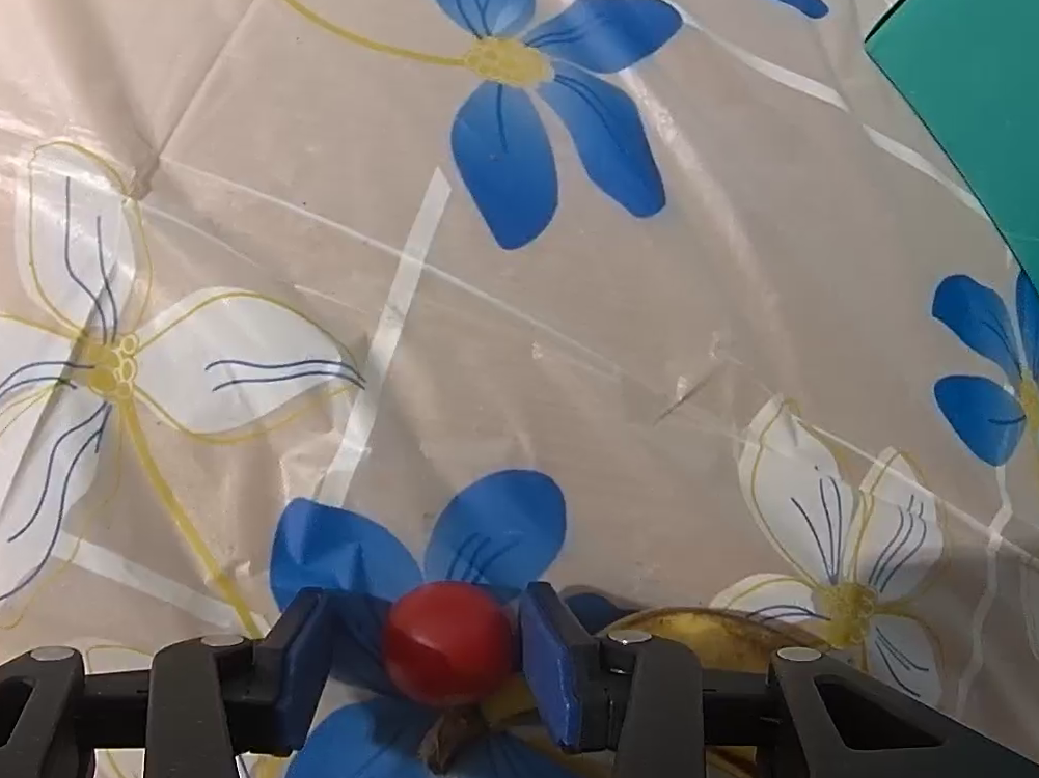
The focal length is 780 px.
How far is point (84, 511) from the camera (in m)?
0.164
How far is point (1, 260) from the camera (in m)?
0.172
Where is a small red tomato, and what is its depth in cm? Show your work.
Location: (445, 639)
Edges: (439, 582), (457, 706)
Apparent size = sqrt((457 - 439)^2 + (706 - 582)^2) = 125 px
Real size ≈ 2.6 cm
Distance from the camera = focal length * real size / apparent size = 780 * 2.6 / 125 = 16.2 cm
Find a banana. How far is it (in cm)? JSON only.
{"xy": [733, 643], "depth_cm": 15.2}
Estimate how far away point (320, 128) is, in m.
0.188
